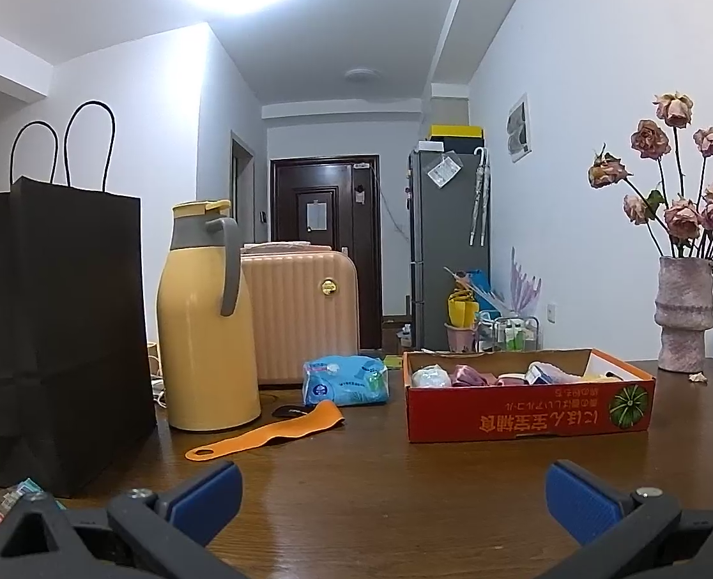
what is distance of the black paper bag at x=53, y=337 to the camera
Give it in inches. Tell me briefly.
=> Roughly 16.3 in from the viewpoint.
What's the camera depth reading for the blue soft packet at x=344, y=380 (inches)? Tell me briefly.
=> About 28.2 in.
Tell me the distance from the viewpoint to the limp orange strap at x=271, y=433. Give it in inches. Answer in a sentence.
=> That's 23.3 in.
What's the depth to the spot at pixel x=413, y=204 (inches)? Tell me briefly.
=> Close to 137.0 in.
